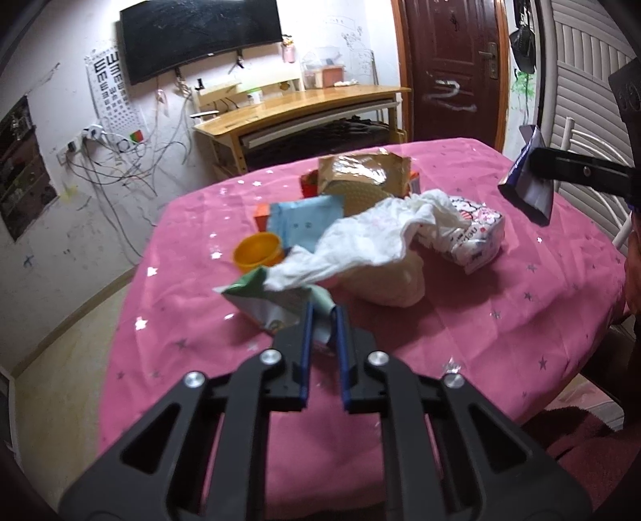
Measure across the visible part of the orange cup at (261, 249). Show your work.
Actual span ≈ 4.2 cm
Edges: (232, 258), (281, 244)
Span in pixels = √((281 - 232)² + (258 - 244)²) = 51 px
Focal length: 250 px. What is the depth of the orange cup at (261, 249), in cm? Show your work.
Distance from the camera = focal length × actual span / span in pixels = 250 × 4.2 / 51 = 20.6 cm
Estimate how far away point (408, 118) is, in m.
1.787
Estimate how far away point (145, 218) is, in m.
1.270
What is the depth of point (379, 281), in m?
0.135
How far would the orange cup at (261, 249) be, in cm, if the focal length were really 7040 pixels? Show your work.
Distance from the camera = focal length × actual span / span in pixels = 7040 × 4.2 / 51 = 579.8 cm
